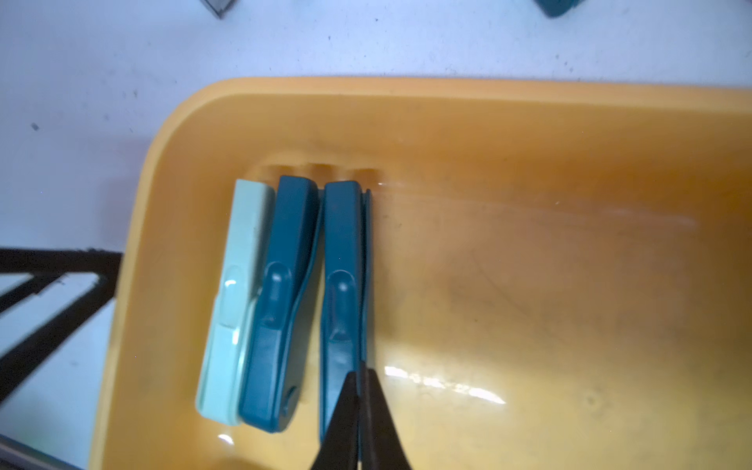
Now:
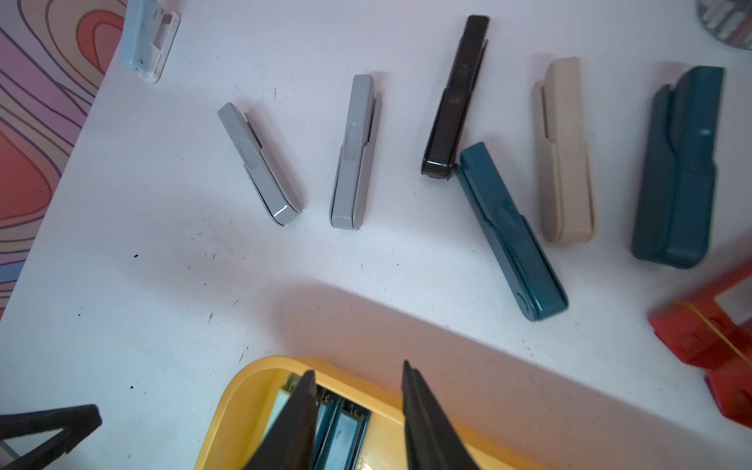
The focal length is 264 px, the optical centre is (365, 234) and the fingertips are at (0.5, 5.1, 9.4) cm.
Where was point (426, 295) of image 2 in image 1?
[422, 44]
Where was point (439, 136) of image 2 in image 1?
out of view
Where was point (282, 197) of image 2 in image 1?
out of view
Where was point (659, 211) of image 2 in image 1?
out of view
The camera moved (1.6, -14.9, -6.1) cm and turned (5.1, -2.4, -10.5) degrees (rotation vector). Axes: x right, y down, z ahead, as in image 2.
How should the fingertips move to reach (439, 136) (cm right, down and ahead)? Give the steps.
Match in image 1: out of view, so can't triangulate
Estimated depth ≈ 24.0 cm
Right of the camera ≈ 6.7 cm
Down from the camera ≈ -8.3 cm
From the fingertips = (right, down, depth) − fingertips = (6.7, -8.3, 24.0) − (0.5, 5.1, 9.4) = (6.2, -13.4, 14.6) cm
Would the fingertips close on that exact spot? no
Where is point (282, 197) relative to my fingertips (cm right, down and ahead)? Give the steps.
Match in image 1: out of view, so can't triangulate
Estimated depth ≈ 26.5 cm
Right of the camera ≈ -8.4 cm
Down from the camera ≈ -3.5 cm
From the fingertips = (right, down, depth) − fingertips = (-8.4, -3.5, 26.5) − (0.5, 5.1, 9.4) = (-8.9, -8.6, 17.1) cm
Would the fingertips close on that exact spot? no
